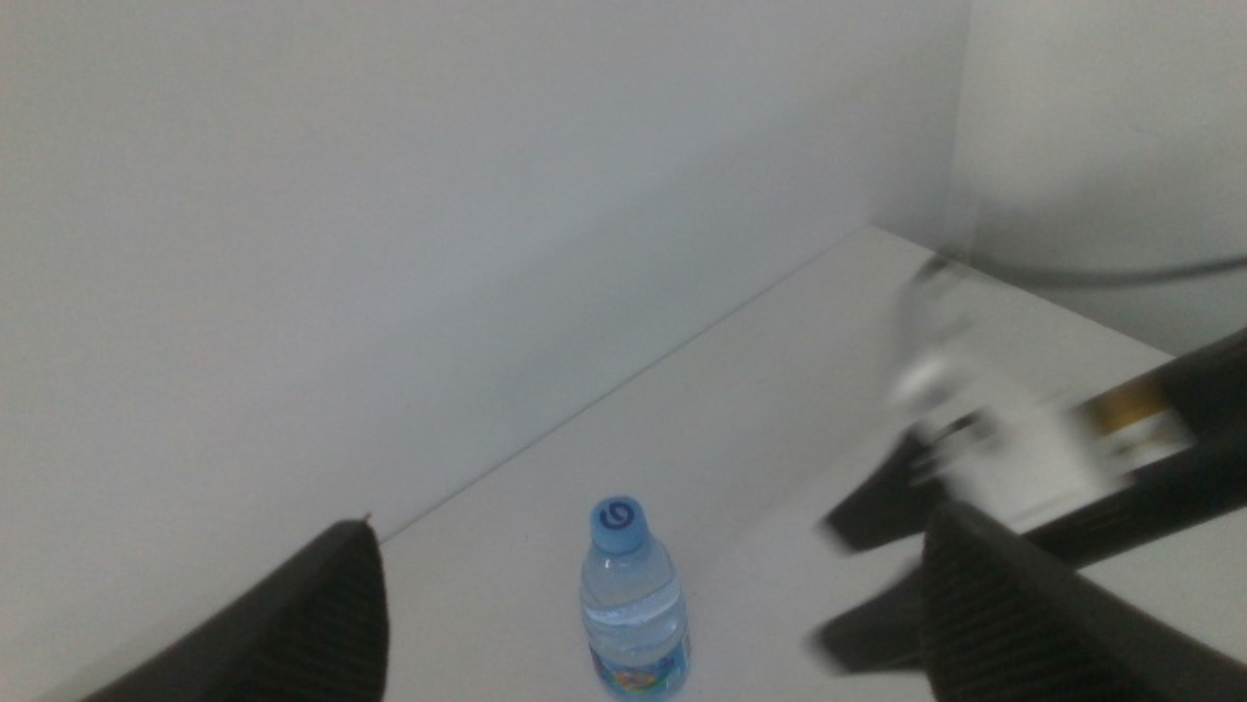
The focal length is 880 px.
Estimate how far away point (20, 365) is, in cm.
47.9
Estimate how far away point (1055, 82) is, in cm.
87.7
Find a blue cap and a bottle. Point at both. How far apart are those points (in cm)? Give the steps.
Blue cap: pixel (616, 519), depth ≈ 50.2 cm
Bottle: pixel (634, 613), depth ≈ 51.1 cm
Gap in the image plane ≈ 5.7 cm
Depth gap = 51.1 − 50.2 = 0.9 cm
Total distance = √(gap in the image plane² + depth gap²) = √(5.7² + 0.9²) = 5.8 cm
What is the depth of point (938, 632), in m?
0.113
